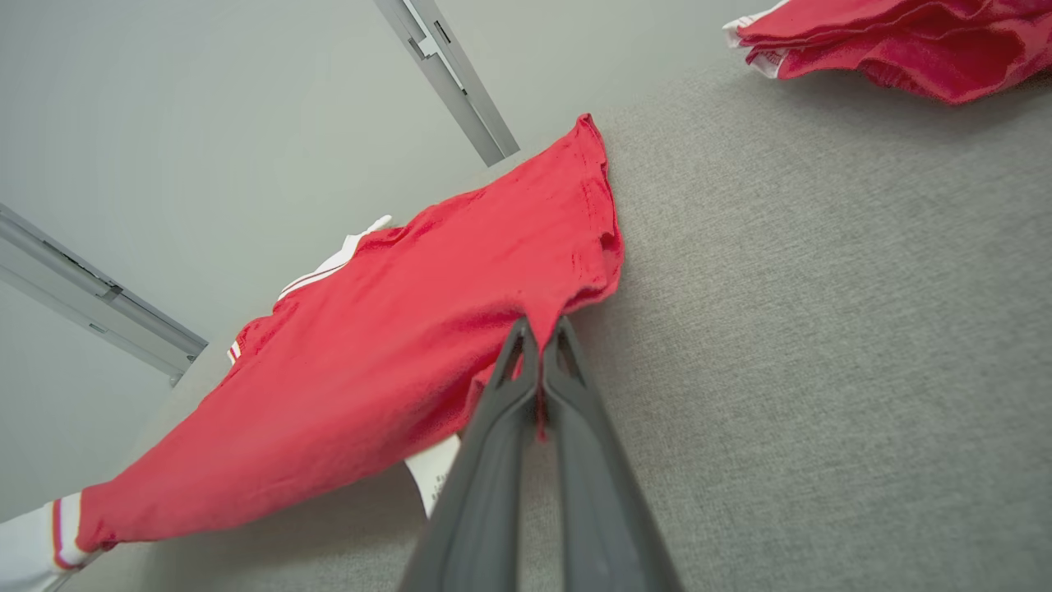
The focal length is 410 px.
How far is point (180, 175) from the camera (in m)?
0.81
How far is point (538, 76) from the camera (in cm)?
68.0
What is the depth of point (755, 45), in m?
0.25
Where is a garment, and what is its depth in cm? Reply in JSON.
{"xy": [502, 249], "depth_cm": 27.0}
